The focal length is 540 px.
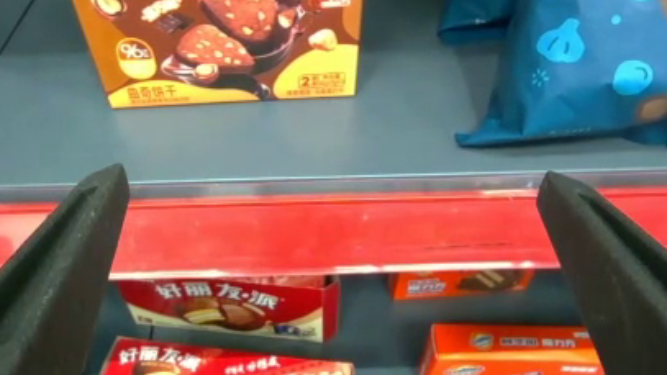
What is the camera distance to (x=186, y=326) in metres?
0.629

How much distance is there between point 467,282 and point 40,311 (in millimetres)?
616

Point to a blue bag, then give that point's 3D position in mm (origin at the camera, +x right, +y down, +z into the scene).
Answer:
[646, 22], at (124, -66, 223)

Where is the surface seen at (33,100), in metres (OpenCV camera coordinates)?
(-0.166, -0.048, 0.287)

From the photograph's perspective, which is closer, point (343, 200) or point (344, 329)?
point (343, 200)

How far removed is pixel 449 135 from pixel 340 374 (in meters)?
0.291

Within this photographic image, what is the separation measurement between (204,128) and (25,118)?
0.097 m

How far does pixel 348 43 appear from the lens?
0.894 ft

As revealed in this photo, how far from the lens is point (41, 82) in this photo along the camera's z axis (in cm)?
29.8

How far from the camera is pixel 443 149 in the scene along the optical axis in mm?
271

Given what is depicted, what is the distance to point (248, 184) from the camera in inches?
9.90

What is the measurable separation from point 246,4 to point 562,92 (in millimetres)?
146

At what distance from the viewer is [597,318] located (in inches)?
4.02

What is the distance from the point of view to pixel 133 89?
27.5 centimetres

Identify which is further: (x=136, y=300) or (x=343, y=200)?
(x=136, y=300)

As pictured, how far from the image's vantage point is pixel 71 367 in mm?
86

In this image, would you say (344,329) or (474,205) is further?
(344,329)

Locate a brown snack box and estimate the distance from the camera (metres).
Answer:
[210, 5], 0.249 metres

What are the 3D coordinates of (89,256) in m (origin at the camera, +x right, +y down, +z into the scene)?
(-0.045, 0.013, 0.095)
